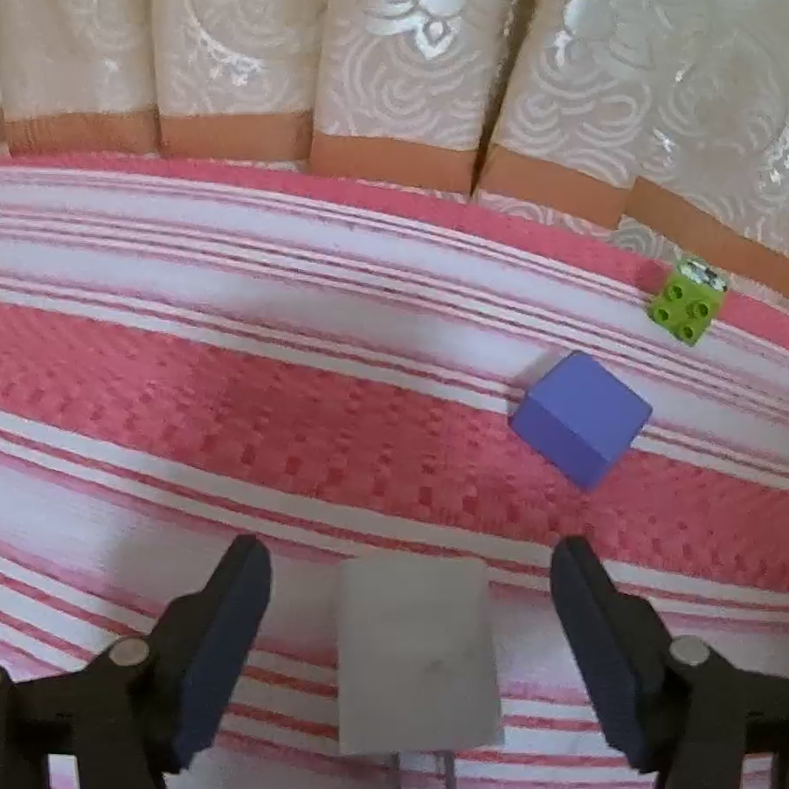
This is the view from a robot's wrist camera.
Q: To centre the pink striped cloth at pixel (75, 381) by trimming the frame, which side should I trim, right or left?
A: right
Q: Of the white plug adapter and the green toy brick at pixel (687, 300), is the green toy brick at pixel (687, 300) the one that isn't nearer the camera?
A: yes
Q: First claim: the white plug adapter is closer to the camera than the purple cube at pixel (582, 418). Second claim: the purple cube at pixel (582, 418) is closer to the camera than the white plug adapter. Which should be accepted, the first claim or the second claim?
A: the first claim
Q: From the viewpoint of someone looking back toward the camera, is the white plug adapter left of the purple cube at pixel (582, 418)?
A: no
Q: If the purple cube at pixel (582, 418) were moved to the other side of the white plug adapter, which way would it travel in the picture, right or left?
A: left
